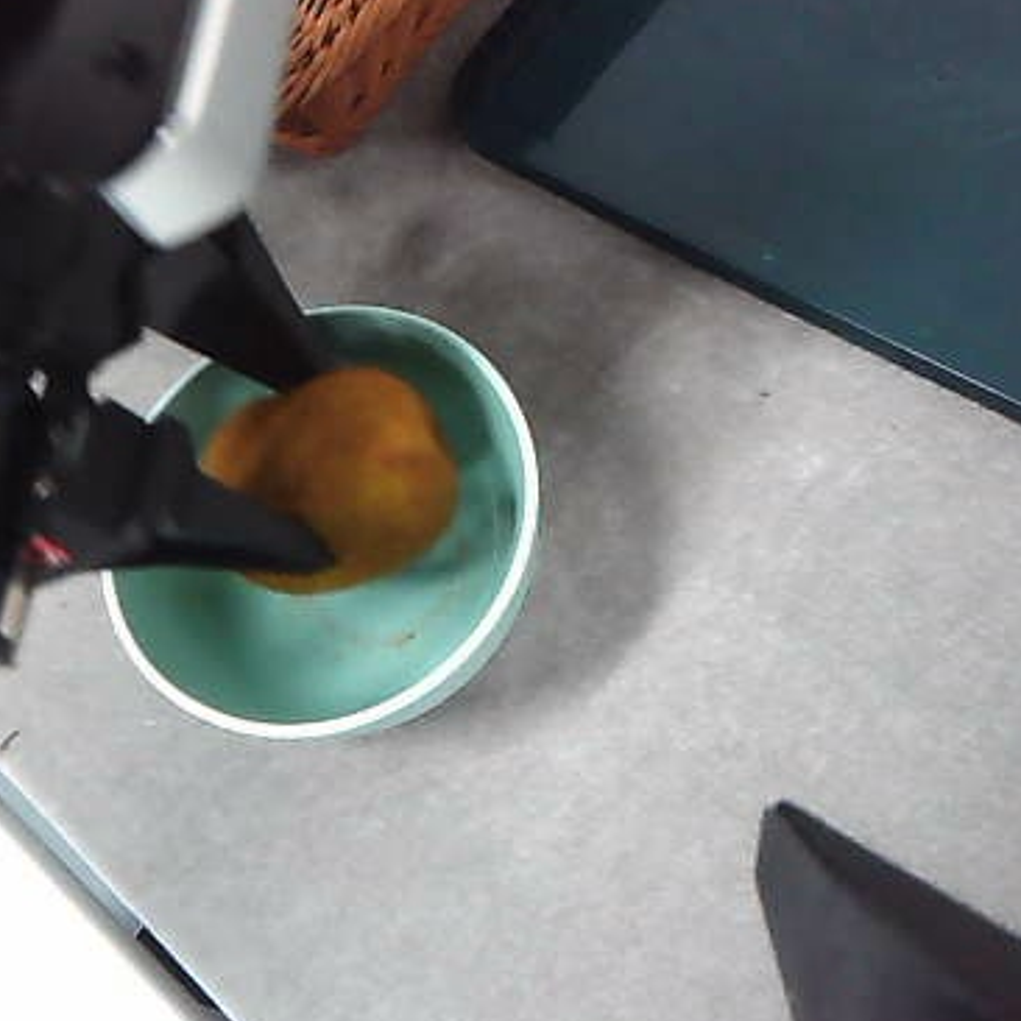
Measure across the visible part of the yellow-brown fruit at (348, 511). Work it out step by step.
Physical span ≈ 5.1 cm
Opposite edges: (300, 389), (375, 578)
Span in pixels = √((375 − 300)² + (578 − 389)²) = 203 px
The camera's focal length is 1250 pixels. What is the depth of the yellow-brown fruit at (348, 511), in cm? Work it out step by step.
Distance from the camera = focal length × physical span ÷ span in pixels = 1250 × 5.1 ÷ 203 = 31.4 cm
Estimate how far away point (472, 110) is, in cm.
41.9
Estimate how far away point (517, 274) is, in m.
0.395
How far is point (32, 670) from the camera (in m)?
0.400
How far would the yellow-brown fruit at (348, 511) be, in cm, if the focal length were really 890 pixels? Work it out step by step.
Distance from the camera = focal length × physical span ÷ span in pixels = 890 × 5.1 ÷ 203 = 22.4 cm
